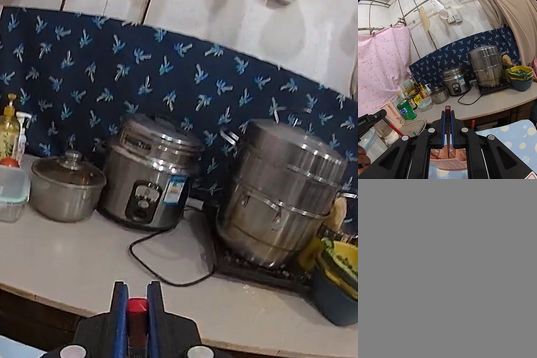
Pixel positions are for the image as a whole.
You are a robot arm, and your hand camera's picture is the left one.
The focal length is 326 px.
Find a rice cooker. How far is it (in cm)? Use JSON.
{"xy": [151, 179], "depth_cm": 76.8}
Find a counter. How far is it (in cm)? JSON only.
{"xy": [83, 260], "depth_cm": 66.4}
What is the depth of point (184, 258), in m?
0.784
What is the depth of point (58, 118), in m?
1.056
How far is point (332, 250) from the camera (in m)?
0.710
